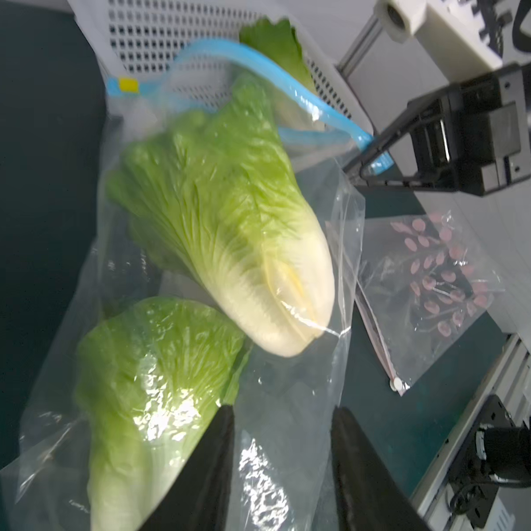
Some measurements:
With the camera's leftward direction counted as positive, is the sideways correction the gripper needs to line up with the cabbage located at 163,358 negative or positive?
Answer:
Positive
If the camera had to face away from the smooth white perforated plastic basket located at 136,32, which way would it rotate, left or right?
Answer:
Right
